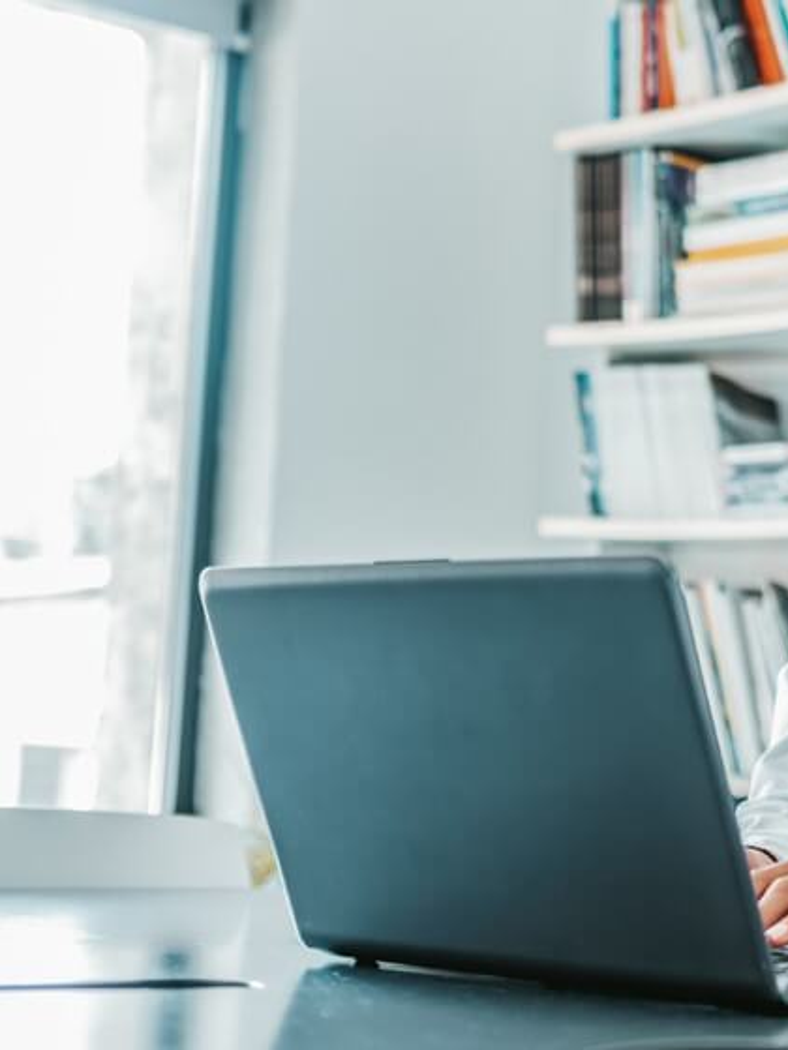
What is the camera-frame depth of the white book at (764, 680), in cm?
289.6
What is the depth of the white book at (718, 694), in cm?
294.1
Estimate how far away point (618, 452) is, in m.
3.100
